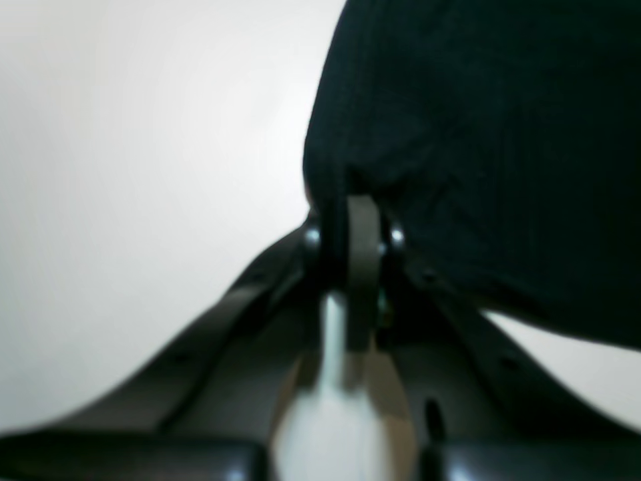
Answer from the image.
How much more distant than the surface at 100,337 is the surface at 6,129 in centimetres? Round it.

3 centimetres farther.

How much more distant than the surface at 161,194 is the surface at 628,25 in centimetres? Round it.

3 centimetres farther.

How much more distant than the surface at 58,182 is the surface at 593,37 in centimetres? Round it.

2 centimetres farther.

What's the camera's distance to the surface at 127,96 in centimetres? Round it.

15 centimetres.

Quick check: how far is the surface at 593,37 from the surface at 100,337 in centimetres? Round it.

Roughly 23 centimetres in a straight line.

